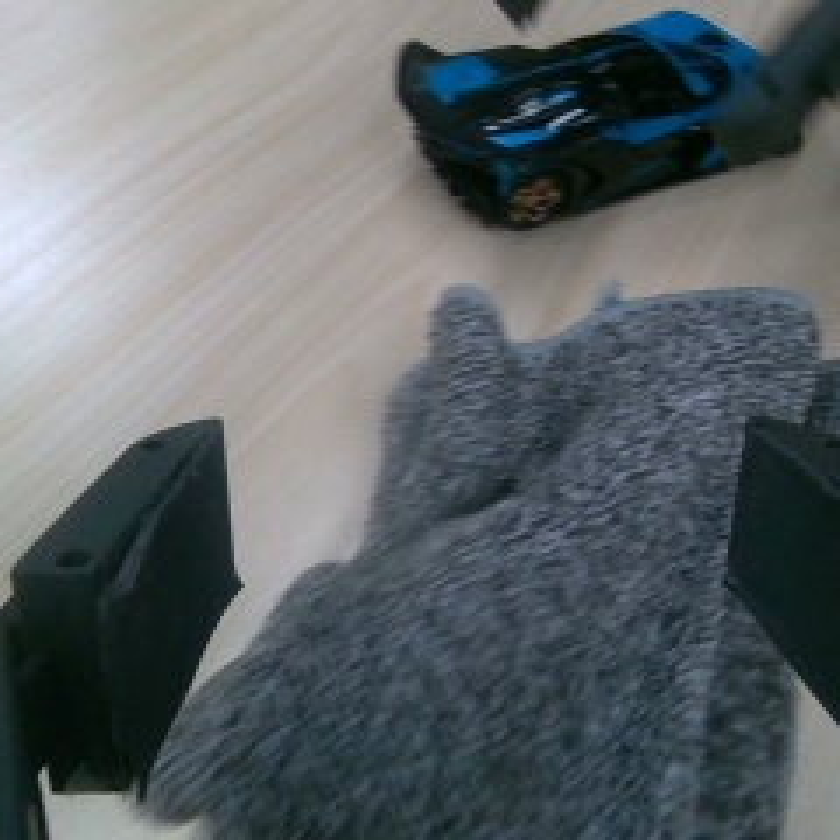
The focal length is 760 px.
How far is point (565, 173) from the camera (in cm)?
23.7
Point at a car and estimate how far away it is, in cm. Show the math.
Position in the image: (561, 127)
Endpoints: (422, 141), (731, 103)
Size in pixels = √((731 − 422)² + (141 − 103)²) = 311 px
Real size ≈ 10.5 cm
Depth = focal length × real size / size in pixels = 760 × 10.5 / 311 = 25.7 cm
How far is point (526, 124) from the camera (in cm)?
23.6
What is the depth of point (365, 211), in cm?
25.6
